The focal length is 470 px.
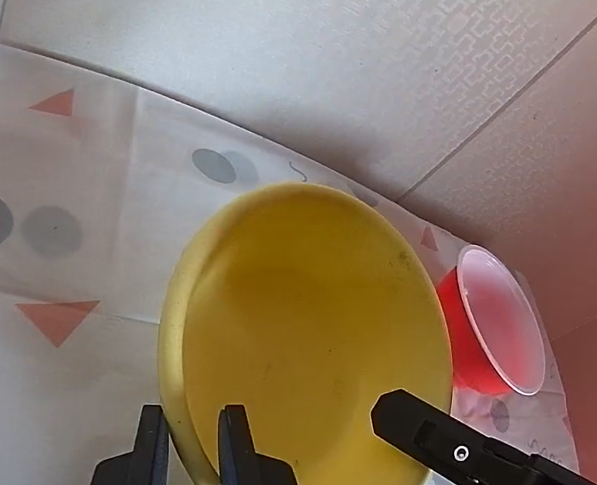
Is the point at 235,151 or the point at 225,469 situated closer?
the point at 225,469

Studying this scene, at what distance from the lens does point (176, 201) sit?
0.845 ft

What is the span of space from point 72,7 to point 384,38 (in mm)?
215

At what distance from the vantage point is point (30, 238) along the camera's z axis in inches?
7.52

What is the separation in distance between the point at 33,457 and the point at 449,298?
0.264m

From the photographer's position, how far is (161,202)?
0.822ft

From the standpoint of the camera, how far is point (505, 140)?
1.402 feet

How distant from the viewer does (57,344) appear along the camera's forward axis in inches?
6.81

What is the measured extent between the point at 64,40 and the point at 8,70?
1.89 inches

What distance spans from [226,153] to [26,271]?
0.162 m

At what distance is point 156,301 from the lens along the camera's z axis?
0.705ft

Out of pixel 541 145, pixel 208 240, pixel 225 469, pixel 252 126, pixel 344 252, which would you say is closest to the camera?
pixel 225 469

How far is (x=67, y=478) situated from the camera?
0.146 metres

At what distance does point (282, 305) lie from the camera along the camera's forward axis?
180 mm

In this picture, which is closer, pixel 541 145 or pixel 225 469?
pixel 225 469

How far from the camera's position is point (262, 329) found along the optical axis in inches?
6.82

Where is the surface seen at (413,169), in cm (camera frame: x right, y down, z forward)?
(11.4, -7.1, 44.8)

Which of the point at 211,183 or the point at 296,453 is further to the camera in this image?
the point at 211,183

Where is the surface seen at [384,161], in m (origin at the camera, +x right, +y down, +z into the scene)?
(0.081, -0.075, 0.432)

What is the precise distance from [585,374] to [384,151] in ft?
2.696

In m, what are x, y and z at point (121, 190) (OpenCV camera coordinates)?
(-0.093, -0.029, 0.238)

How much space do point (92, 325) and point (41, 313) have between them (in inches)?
0.91

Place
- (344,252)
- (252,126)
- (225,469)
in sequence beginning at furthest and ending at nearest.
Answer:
(252,126) > (344,252) > (225,469)
